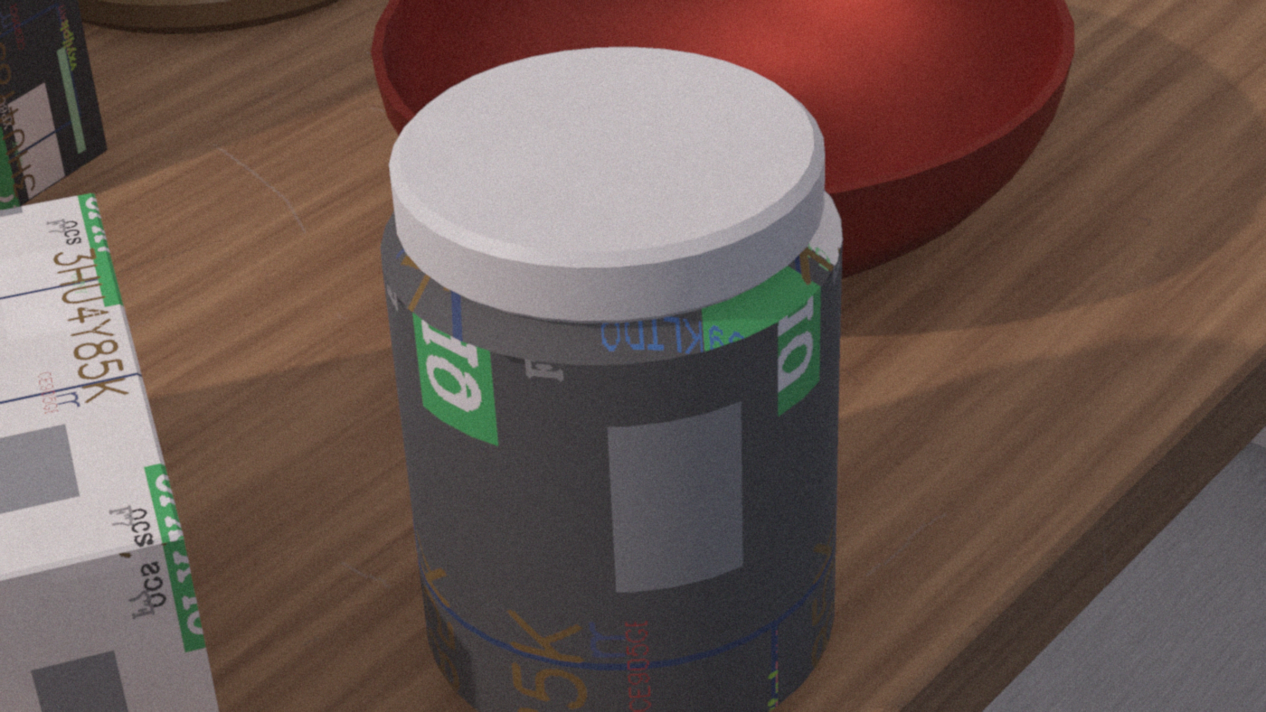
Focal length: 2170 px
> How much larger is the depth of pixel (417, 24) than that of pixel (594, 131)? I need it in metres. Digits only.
0.209
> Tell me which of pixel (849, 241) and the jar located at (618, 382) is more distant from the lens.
pixel (849, 241)
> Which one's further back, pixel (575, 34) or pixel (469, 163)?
pixel (575, 34)
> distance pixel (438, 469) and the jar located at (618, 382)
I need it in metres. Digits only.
0.050
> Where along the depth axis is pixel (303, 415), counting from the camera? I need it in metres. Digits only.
0.542
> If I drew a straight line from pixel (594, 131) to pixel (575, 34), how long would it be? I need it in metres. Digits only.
0.257
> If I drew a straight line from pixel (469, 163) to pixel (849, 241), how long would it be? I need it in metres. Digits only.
0.151
